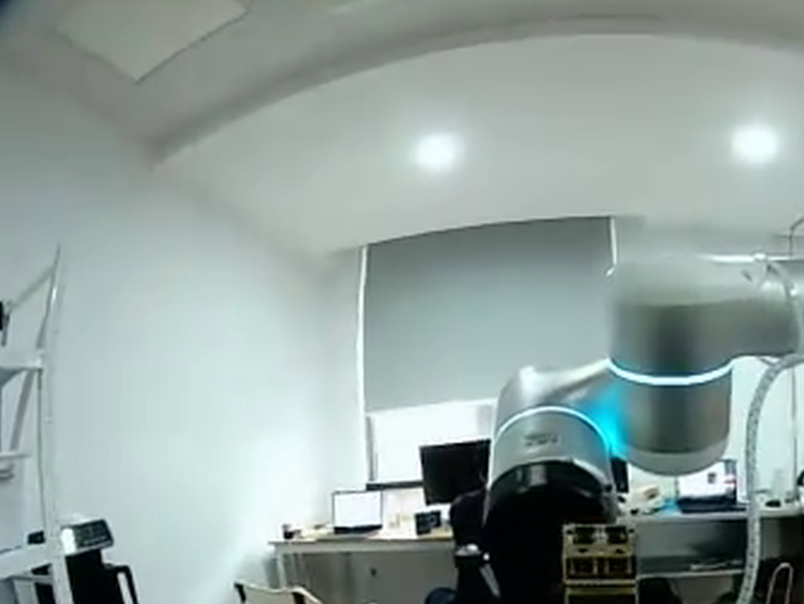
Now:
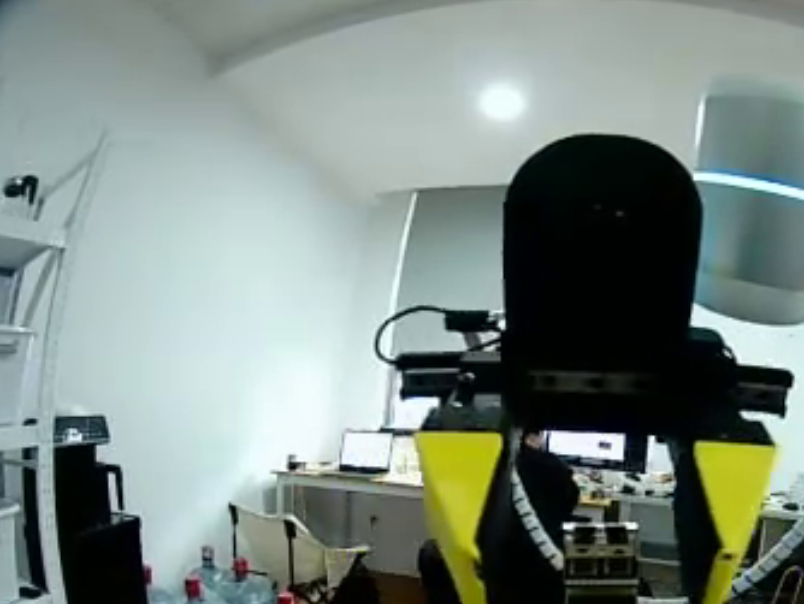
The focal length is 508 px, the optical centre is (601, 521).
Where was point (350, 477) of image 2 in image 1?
[346, 539]
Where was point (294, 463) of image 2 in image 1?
[290, 531]
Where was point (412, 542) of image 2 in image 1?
[416, 592]
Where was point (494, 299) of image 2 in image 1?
[455, 341]
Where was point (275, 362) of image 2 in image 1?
[256, 436]
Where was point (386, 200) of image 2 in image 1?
[338, 259]
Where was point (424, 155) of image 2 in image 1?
[369, 211]
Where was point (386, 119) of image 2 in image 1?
[327, 182]
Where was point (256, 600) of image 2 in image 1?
out of view
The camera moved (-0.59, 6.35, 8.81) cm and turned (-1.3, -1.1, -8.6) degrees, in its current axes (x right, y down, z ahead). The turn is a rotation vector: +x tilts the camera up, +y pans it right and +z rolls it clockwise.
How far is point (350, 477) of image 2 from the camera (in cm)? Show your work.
Same point in image 1: (346, 539)
Lens distortion: too large to triangulate
Depth by eye ≈ 233.9 cm
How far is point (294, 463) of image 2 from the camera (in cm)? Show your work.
Same point in image 1: (290, 531)
Lens distortion: too large to triangulate
Depth by eye ≈ 239.0 cm
